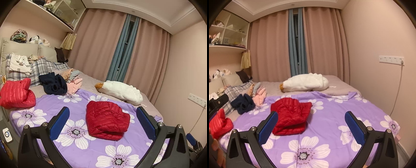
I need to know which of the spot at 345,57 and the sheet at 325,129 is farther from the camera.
Looks like the spot at 345,57.
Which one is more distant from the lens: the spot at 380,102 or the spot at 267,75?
The spot at 267,75 is farther.
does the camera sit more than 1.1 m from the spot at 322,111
nope
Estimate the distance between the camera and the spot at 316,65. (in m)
The depth is 1.56 m.
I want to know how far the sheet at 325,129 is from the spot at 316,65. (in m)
I get 1.34 m.
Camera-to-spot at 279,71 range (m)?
About 1.49 m from the camera.
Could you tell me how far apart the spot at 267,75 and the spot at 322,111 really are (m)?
approx 1.42 m
